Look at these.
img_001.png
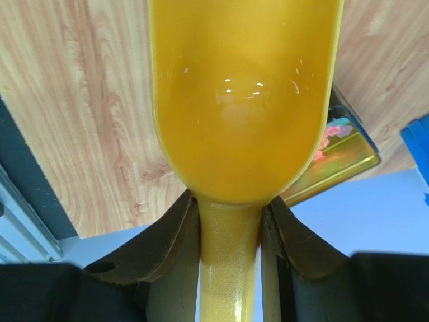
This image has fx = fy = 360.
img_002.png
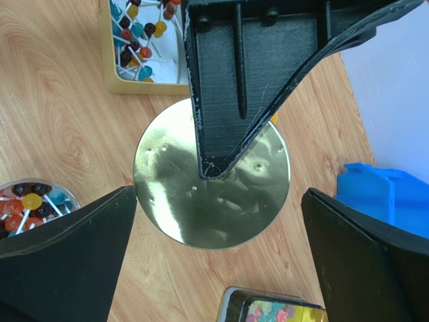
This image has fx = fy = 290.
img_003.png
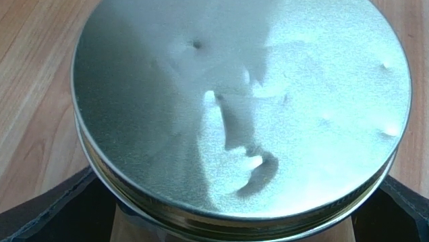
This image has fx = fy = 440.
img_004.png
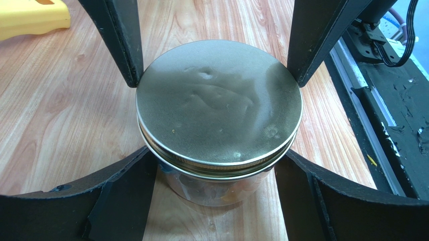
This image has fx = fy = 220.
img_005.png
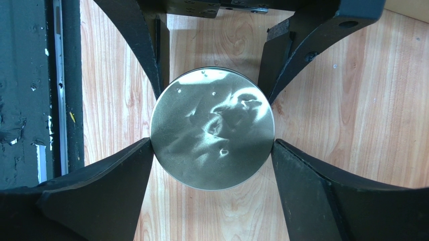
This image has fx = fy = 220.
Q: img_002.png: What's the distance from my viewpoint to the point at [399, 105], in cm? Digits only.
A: 54.9
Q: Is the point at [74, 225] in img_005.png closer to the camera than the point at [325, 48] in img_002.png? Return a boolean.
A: True
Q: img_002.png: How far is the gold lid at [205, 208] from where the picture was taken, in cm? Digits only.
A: 14.7
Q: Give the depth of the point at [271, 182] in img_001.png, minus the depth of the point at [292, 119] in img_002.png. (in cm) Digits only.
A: -38.6
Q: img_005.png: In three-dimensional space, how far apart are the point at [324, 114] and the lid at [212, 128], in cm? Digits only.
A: 11.7
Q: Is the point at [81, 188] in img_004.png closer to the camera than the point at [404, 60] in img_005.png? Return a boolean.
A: True
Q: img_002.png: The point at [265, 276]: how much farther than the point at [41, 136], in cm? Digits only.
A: 15.0
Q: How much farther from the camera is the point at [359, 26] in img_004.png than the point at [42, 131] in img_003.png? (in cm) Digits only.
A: 14.9
